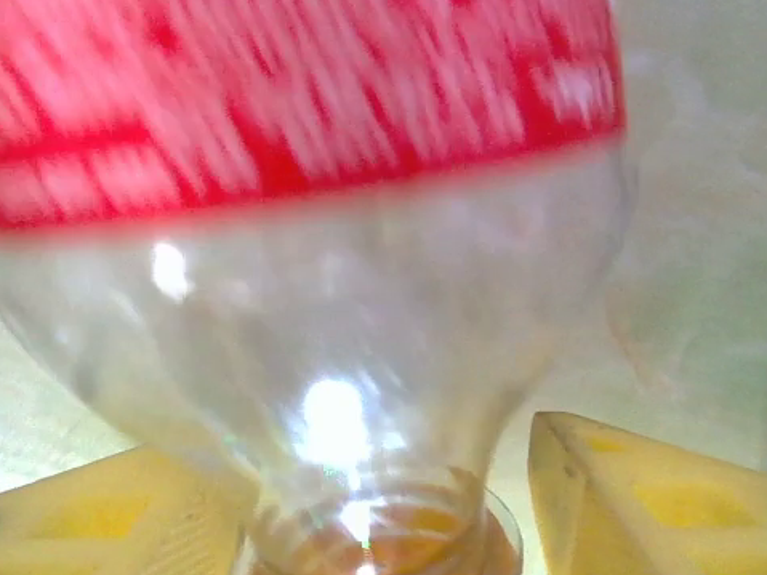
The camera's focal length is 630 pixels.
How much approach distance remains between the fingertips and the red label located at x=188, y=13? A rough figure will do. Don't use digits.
one inch
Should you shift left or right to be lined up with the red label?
left
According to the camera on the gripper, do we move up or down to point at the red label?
up
